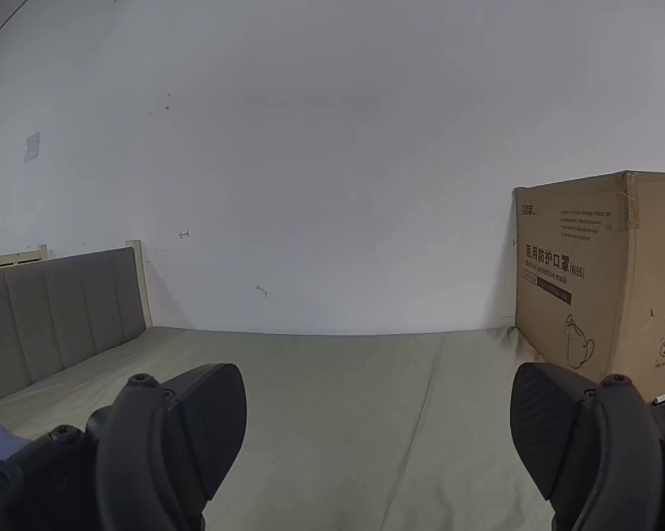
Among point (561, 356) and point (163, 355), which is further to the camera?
point (163, 355)

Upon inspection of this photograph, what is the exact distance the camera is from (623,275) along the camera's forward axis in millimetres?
405

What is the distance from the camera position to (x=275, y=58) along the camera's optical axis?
1.025m

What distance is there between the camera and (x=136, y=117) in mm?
1180

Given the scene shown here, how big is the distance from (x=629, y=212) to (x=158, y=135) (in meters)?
1.557

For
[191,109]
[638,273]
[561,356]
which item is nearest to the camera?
[638,273]

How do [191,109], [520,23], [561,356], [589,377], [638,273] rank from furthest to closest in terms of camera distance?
[191,109] > [520,23] > [561,356] > [589,377] > [638,273]

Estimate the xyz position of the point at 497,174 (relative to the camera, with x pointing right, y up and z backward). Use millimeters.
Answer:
(558, 304, -951)

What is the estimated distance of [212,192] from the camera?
1155 millimetres

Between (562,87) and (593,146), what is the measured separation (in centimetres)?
25.4

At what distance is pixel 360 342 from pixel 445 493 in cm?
66.7

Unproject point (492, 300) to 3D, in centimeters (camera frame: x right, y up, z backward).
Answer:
(55.8, -13.6, -102.7)

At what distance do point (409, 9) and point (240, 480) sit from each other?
144.5 centimetres

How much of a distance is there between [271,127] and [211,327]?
2.690 feet

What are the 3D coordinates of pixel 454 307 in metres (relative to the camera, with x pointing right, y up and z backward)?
(0.423, -0.154, -1.055)

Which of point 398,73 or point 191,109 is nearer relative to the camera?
point 398,73

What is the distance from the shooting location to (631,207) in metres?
0.372

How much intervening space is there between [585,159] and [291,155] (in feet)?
3.559

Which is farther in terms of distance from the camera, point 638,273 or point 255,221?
point 255,221

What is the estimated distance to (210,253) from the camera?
119.7cm

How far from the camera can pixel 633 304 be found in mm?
397

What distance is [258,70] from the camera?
1.045 metres

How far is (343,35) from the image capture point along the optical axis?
964mm
